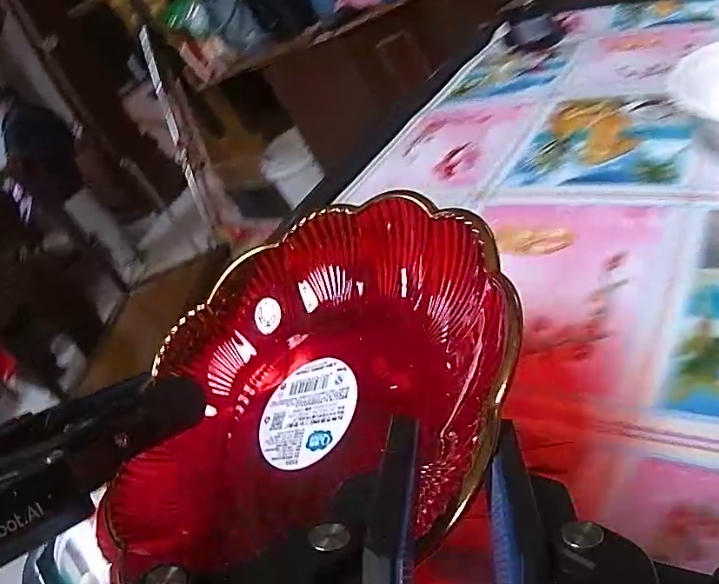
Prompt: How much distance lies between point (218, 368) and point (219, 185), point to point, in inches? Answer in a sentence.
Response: The distance separating point (218, 368) and point (219, 185) is roughly 94.5 in.

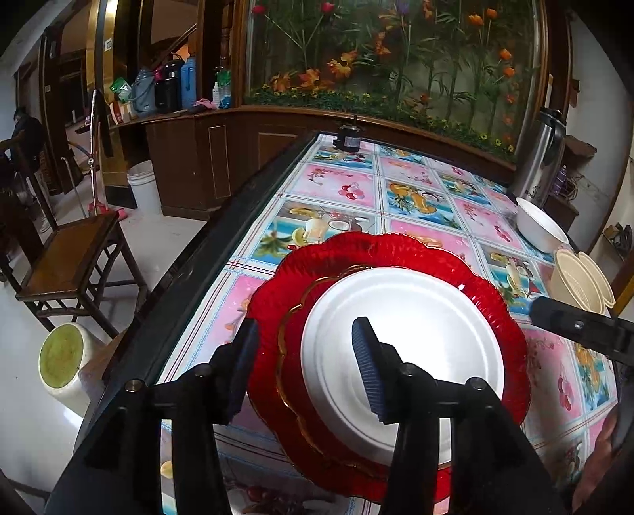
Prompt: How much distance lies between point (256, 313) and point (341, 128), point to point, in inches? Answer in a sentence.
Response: The distance separating point (256, 313) and point (341, 128) is roughly 20.4 in.

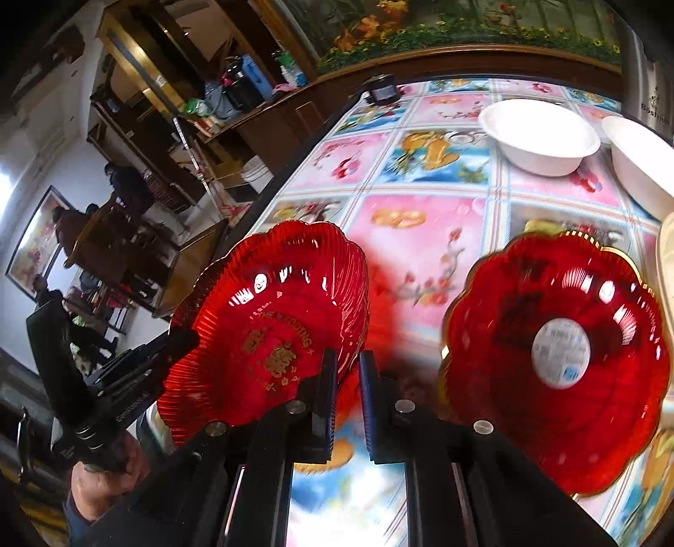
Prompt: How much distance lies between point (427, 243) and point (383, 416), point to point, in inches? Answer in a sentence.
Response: The distance separating point (427, 243) and point (383, 416) is roughly 6.2 in.

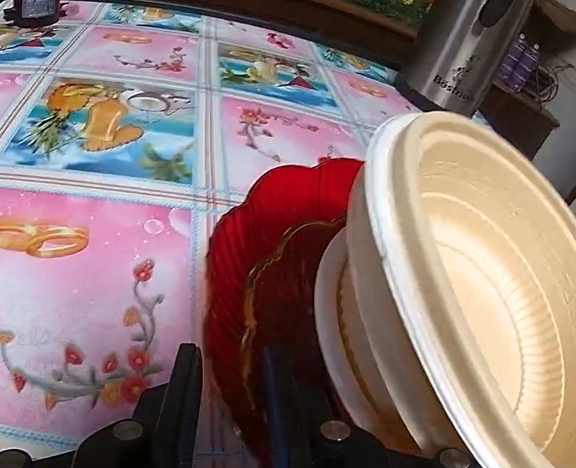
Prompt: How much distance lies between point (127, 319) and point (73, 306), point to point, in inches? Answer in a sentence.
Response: The distance separating point (127, 319) and point (73, 306) is roughly 1.0 in.

